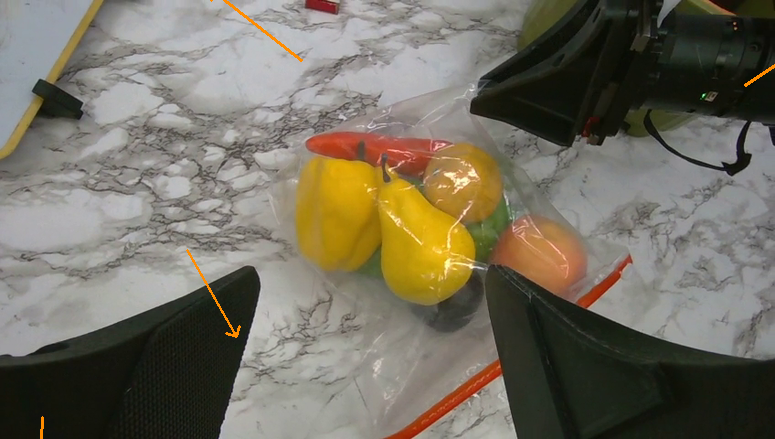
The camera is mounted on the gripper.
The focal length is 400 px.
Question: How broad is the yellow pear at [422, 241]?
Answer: 2.9 inches

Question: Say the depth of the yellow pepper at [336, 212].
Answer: 11.1 inches

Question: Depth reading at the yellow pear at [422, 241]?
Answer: 10.5 inches

